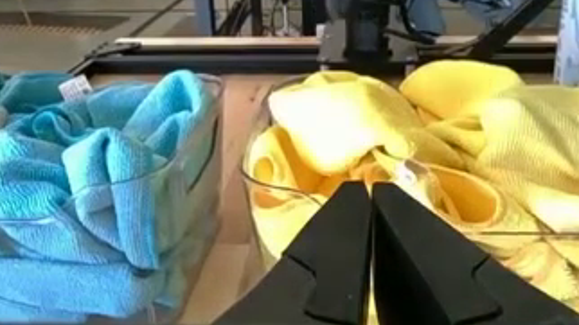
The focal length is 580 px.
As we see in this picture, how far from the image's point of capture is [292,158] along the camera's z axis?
1.012ft

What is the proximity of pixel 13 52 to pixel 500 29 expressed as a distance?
3405 millimetres

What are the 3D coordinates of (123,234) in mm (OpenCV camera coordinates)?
(-85, 36, 307)

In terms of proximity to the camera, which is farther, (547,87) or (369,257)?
(547,87)

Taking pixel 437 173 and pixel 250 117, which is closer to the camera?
pixel 437 173

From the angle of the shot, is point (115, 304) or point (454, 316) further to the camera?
point (115, 304)

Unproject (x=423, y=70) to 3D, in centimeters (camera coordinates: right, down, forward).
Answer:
(9.6, -6.6, 40.7)

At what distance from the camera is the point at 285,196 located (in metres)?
0.284

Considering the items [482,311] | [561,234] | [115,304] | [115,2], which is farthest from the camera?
[115,2]

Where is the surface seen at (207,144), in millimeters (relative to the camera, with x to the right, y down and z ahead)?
(-51, -12, 369)

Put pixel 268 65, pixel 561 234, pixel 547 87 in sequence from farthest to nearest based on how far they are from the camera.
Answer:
1. pixel 268 65
2. pixel 547 87
3. pixel 561 234

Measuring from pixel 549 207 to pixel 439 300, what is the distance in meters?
0.220

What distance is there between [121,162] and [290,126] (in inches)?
3.49

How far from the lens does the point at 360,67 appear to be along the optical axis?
72.0cm

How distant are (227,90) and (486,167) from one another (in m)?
0.472

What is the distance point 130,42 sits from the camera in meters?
0.860

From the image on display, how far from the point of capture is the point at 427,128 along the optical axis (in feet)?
1.097

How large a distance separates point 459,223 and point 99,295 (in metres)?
0.194

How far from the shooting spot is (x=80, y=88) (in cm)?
42.4

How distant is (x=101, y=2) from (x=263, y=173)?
15.281 ft

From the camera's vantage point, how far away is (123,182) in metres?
0.294

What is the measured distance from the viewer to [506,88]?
1.131 ft

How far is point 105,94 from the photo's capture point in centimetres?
39.5
